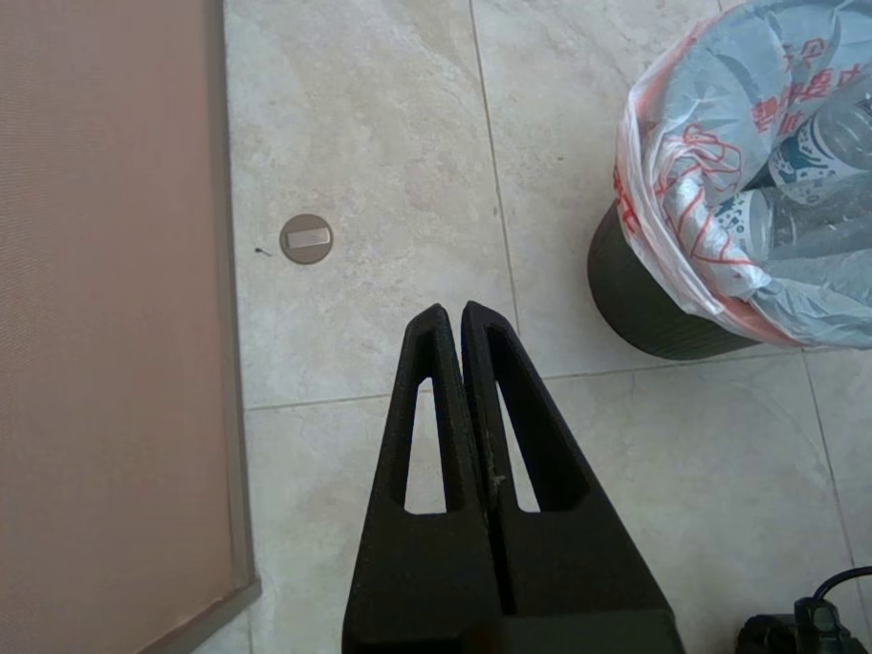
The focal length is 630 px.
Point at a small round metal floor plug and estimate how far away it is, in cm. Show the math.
Pixel: (304, 232)
Opposite edges: (280, 239), (332, 239)
Size in the image = 332 − 280 = 52 px
Real size ≈ 5.8 cm
Distance from the camera = focal length × real size ÷ size in the image = 630 × 5.8 ÷ 52 = 70.3 cm
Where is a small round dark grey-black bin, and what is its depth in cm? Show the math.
Pixel: (669, 333)
Opposite edges: (591, 244), (707, 357)
Size in the image = √((707 − 591)² + (357 − 244)²) = 162 px
Real size ≈ 16.1 cm
Distance from the camera = focal length × real size ÷ size in the image = 630 × 16.1 ÷ 162 = 62.6 cm
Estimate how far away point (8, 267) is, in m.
0.332
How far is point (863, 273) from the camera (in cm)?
41.7
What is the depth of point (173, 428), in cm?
47.9
